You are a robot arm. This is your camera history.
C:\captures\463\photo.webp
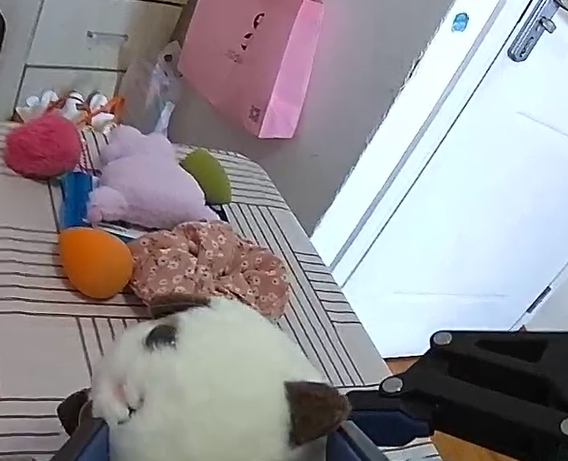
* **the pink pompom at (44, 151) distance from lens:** 418 millimeters.
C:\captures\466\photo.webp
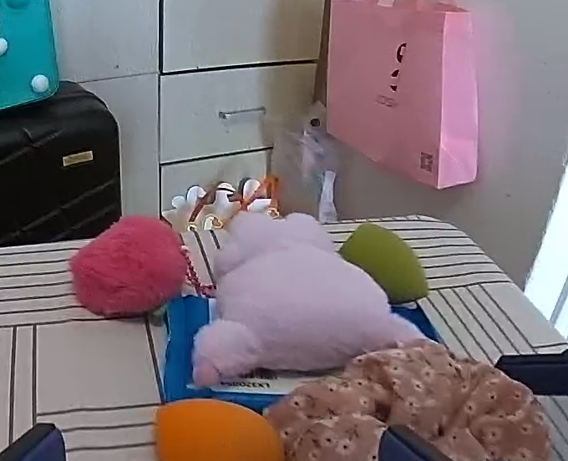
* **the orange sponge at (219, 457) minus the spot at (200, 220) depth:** -1013 millimeters.
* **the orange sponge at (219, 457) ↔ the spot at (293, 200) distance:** 1094 millimeters.
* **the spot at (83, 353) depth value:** 273 millimeters.
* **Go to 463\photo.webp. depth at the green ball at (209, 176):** 491 millimeters.
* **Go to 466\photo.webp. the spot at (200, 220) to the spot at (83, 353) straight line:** 946 millimeters.
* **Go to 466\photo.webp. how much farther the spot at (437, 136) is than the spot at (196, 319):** 579 millimeters.
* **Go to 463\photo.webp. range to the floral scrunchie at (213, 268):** 402 millimeters.
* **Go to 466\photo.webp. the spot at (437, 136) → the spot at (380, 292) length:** 636 millimeters.
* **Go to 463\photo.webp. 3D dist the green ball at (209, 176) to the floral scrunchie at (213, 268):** 112 millimeters.
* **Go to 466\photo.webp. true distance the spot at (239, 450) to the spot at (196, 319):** 95 millimeters.
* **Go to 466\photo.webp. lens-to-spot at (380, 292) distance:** 277 millimeters.
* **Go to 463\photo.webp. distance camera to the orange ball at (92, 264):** 361 millimeters.
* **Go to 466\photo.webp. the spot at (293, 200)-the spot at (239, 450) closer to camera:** The spot at (239, 450).
